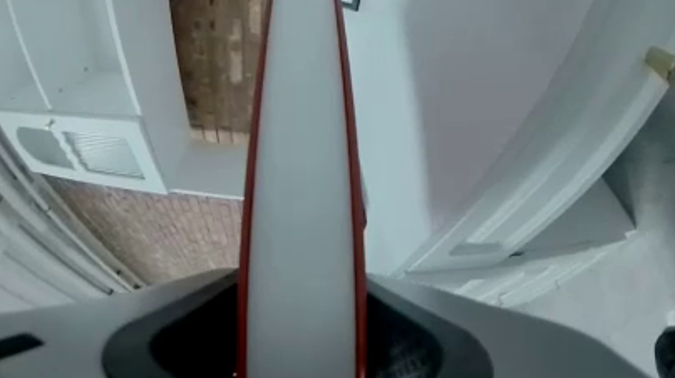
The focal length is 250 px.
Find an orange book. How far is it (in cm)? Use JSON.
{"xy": [302, 166], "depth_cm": 10.3}
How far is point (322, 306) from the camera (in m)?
0.086
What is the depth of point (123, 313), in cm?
6.0
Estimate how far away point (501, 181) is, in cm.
16.5
